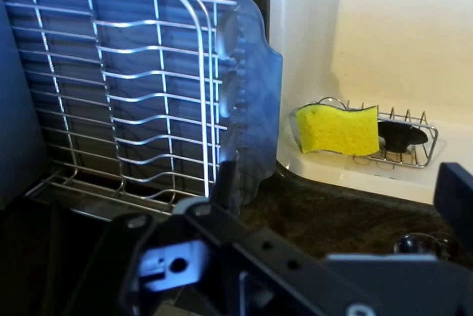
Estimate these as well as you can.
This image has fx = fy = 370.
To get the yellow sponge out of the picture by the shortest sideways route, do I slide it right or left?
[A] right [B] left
[A] right
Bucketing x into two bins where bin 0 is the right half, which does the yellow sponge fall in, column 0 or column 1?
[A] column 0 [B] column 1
[A] column 0
